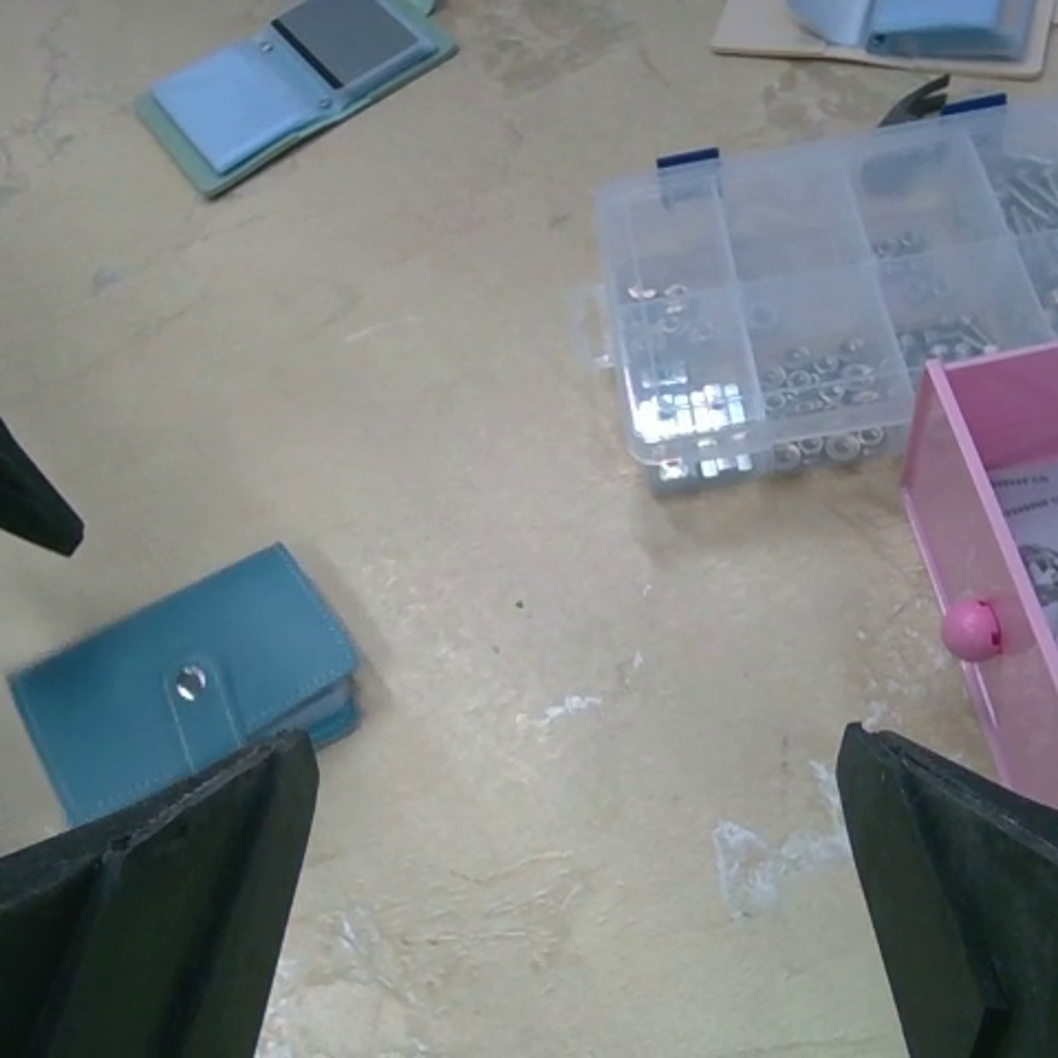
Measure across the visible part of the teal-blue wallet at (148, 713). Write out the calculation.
Physical size ≈ 11.2 cm
Edge pixels: (42, 762), (341, 625)
Size in the image = sqrt((341 - 42)^2 + (762 - 625)^2) = 329 px
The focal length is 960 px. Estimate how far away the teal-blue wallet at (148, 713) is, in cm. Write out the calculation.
Depth = focal length * physical size / size in the image = 960 * 11.2 / 329 = 32.7 cm
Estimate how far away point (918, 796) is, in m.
0.114
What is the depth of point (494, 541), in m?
0.377
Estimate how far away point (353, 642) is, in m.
0.366
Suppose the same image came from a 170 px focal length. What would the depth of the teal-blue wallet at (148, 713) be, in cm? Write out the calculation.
Depth = focal length * physical size / size in the image = 170 * 11.2 / 329 = 5.8 cm
